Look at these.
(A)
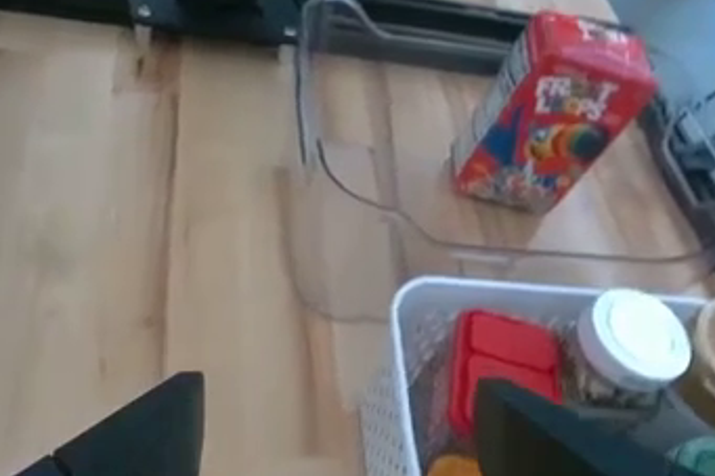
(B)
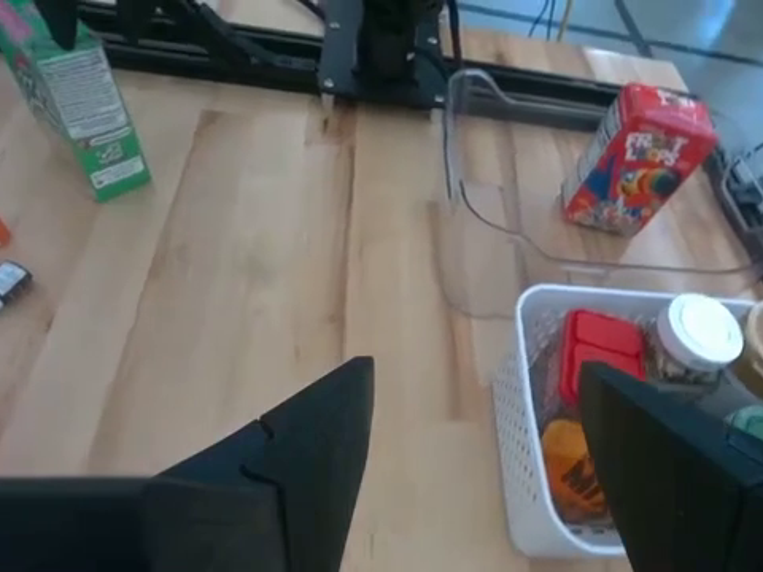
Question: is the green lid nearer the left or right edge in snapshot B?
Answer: right

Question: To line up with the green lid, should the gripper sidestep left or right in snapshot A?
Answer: right

